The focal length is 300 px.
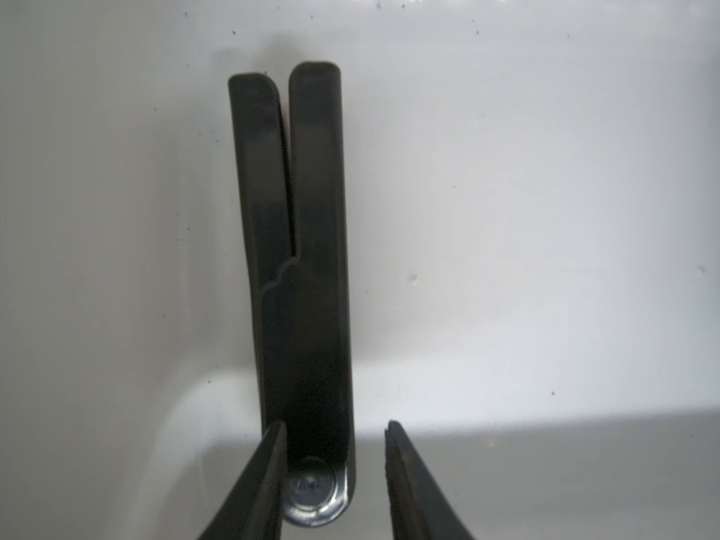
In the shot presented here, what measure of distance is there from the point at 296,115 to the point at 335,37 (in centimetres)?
4.7

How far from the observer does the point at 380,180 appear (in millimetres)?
123

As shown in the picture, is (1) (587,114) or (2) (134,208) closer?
(2) (134,208)

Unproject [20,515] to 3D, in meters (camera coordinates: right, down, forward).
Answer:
(-0.136, 0.092, 0.110)

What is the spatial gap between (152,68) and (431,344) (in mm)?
153

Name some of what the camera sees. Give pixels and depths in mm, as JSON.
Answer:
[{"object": "shiny metal rivet", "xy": [314, 491], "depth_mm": 97}, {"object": "matte black pruning pliers", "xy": [302, 280], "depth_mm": 97}]

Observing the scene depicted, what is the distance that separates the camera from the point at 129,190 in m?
0.112

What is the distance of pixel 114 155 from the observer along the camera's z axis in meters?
0.111

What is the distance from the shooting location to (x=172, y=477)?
117 mm

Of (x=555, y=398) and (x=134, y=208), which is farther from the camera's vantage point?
(x=555, y=398)

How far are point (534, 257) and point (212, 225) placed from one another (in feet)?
0.437

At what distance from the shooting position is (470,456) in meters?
0.134

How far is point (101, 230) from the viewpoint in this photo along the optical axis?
0.366 ft

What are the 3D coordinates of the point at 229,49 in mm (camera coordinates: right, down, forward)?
(-51, -81, 114)

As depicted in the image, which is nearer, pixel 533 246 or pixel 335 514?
pixel 335 514

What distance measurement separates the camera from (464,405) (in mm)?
133

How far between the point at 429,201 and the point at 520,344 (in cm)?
6.9

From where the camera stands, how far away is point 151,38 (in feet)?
0.366
